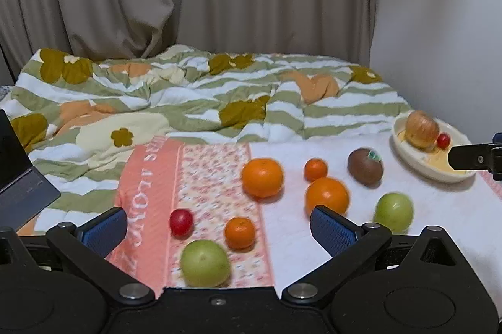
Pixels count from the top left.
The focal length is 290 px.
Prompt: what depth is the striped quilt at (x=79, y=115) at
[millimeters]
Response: About 877 millimeters.

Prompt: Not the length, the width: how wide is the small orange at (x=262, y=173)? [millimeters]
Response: About 56 millimeters.

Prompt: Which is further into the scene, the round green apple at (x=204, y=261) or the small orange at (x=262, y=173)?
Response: The small orange is further away.

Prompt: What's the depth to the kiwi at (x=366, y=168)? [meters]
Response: Its depth is about 0.374 meters.

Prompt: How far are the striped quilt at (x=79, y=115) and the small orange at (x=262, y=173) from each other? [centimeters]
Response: Just about 74.6 centimeters.

